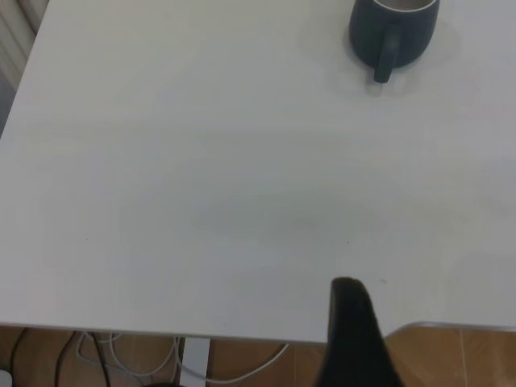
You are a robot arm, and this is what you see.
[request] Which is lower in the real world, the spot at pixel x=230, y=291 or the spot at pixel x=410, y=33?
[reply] spot at pixel x=230, y=291
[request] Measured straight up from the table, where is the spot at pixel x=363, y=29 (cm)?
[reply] 4.1
